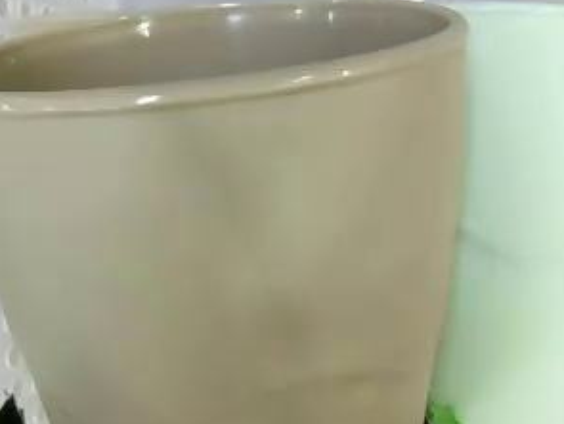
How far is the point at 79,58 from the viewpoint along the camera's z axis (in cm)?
11.3

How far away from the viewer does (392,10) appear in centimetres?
10.9

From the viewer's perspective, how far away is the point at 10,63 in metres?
0.106

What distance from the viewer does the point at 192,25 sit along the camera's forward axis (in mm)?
115

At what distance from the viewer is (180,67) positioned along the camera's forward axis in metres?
0.117

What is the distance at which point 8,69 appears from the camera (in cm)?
10.6

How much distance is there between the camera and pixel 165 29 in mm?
114
